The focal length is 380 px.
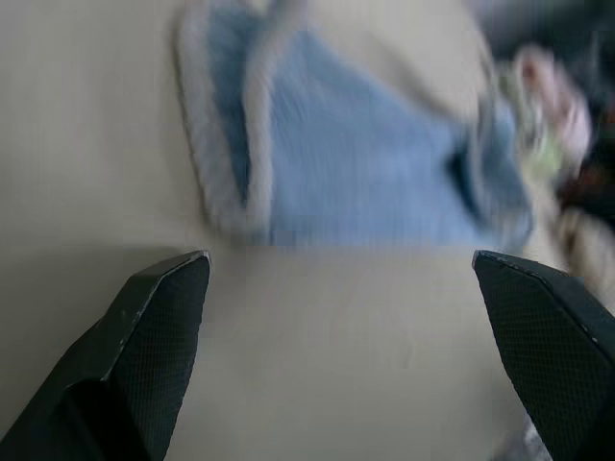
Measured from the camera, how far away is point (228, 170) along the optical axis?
11.2 cm

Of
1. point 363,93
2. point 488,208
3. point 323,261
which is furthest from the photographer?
point 488,208

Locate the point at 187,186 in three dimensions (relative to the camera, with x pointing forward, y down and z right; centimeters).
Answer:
(10.7, -1.3, -3.4)

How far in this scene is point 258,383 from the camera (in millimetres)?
101

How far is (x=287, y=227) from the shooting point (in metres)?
0.12

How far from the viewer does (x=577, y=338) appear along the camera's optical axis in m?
0.06

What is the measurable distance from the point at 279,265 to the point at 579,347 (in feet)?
0.26

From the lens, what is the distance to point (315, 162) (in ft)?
0.46

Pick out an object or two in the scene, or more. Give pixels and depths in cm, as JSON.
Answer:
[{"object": "towel", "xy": [356, 172], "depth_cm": 16.5}]

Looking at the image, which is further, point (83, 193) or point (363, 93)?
point (363, 93)

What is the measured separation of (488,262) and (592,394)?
38 mm

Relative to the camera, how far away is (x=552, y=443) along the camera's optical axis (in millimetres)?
68

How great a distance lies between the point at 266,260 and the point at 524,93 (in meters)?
0.59

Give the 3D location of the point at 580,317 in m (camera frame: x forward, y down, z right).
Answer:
(0.063, 0.014, 0.046)

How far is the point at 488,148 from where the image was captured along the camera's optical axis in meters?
0.27

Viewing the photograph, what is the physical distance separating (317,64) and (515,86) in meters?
0.51

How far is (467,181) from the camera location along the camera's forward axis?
25.9 cm
